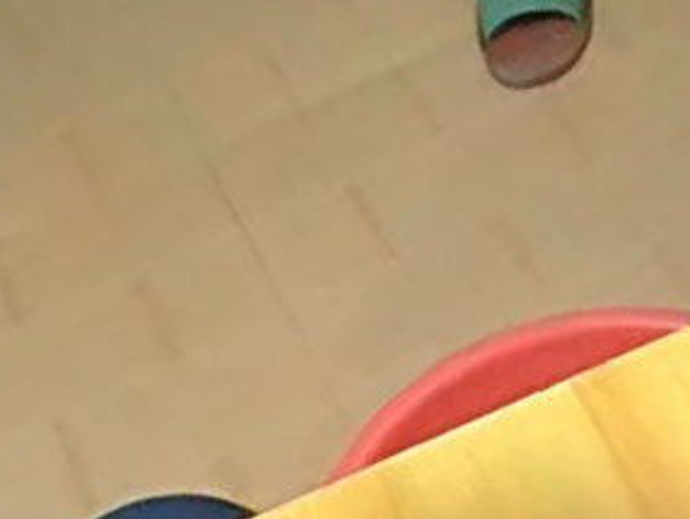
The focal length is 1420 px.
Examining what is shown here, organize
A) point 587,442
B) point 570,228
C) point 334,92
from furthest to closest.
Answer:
point 334,92 → point 570,228 → point 587,442

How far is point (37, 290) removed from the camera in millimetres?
1076

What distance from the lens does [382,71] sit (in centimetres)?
114.8

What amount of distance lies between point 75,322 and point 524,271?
12.94 inches

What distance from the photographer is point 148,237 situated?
1076 millimetres

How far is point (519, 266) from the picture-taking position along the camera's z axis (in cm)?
102.7

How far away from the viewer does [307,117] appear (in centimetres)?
114.3

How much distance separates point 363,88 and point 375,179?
0.316 feet

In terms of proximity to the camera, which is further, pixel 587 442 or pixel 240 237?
pixel 240 237

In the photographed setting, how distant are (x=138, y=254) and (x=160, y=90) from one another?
165 millimetres

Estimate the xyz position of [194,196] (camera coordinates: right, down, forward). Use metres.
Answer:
(-0.112, -0.048, 1.091)

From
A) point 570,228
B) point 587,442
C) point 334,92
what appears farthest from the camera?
point 334,92

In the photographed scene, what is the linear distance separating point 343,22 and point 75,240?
28.1 centimetres

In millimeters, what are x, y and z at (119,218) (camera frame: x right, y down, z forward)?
(-165, -31, 1086)

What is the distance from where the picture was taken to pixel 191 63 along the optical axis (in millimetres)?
1180

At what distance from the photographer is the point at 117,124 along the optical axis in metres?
1.15

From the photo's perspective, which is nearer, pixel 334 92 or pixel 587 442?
pixel 587 442

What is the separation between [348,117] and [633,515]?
2.649 ft

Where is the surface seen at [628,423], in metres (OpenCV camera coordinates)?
(0.072, 0.042, 0.358)

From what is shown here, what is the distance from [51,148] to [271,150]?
16.8 centimetres

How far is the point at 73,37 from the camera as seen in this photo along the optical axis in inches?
47.53

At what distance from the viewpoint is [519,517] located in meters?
0.35
